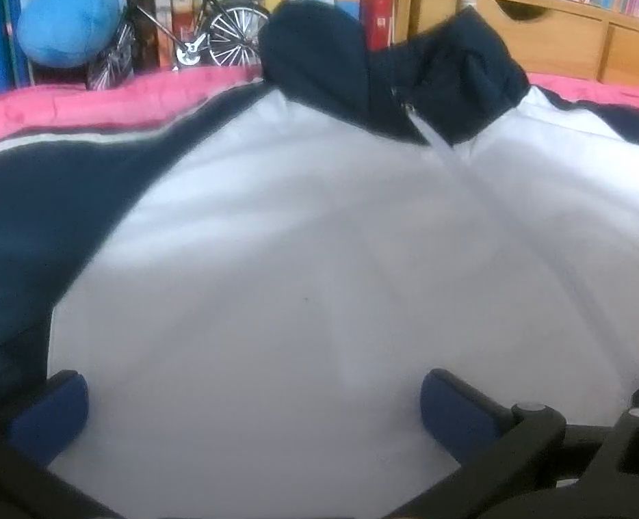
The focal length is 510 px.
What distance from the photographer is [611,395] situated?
148 millimetres

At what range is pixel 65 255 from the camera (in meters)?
0.173

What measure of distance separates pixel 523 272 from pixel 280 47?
0.658 feet

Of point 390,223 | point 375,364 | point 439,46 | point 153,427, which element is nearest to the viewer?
point 153,427

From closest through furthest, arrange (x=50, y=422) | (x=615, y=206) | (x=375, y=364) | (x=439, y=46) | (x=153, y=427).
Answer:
1. (x=50, y=422)
2. (x=153, y=427)
3. (x=375, y=364)
4. (x=615, y=206)
5. (x=439, y=46)

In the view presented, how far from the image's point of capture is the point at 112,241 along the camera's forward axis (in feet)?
0.604

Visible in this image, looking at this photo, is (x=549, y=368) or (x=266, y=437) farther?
(x=549, y=368)

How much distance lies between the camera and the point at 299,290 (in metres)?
0.175

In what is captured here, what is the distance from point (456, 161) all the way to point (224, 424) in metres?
0.197

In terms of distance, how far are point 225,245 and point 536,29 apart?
15.80 inches

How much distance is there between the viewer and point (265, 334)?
15.7 centimetres

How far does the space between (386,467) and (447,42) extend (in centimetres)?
31.0

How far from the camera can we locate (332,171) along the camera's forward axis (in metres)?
0.240

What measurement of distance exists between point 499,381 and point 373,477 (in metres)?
0.054

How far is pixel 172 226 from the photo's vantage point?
0.641 ft

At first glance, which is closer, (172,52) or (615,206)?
(615,206)

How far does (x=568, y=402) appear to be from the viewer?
14.5cm

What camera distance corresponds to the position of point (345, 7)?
40.9 centimetres

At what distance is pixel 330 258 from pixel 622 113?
0.890ft

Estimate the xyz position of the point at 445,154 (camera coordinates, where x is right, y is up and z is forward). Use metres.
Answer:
(0.070, 0.057, 0.273)

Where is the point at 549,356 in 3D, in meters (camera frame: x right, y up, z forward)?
(0.080, -0.033, 0.161)

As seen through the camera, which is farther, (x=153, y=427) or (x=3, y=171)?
(x=3, y=171)

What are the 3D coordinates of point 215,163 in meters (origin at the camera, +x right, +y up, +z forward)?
(-0.048, 0.046, 0.234)
